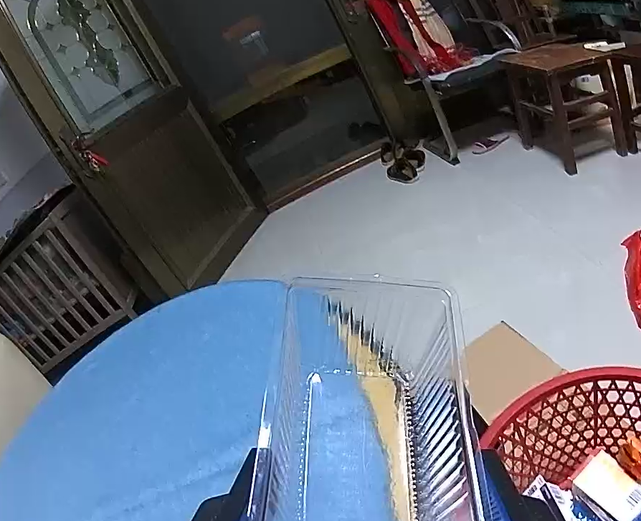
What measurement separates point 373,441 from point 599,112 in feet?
6.523

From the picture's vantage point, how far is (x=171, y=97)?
2160mm

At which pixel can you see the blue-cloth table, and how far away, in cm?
[141, 414], 53.5 cm

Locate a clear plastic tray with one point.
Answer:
(371,414)

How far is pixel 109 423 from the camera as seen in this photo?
55.7cm

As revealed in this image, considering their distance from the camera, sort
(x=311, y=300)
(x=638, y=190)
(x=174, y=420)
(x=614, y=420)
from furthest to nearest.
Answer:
(x=638, y=190)
(x=174, y=420)
(x=614, y=420)
(x=311, y=300)

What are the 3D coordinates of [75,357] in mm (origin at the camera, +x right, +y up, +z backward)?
(-1401, -479, -2177)

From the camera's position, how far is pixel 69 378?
30.20 inches

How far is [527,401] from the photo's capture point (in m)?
0.328

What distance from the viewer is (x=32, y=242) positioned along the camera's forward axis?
6.048 ft

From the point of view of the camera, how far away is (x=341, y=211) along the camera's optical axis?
2296mm

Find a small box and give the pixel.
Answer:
(611, 486)

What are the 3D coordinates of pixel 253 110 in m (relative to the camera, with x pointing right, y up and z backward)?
(-0.434, 0.961, -2.672)

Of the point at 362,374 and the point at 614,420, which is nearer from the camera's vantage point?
the point at 362,374

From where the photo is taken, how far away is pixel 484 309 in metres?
1.257

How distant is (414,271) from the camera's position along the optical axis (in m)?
1.572

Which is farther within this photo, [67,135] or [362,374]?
[67,135]

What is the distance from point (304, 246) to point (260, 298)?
153.9cm

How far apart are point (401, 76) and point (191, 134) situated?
4.054 ft

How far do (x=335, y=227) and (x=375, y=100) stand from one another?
0.927 metres
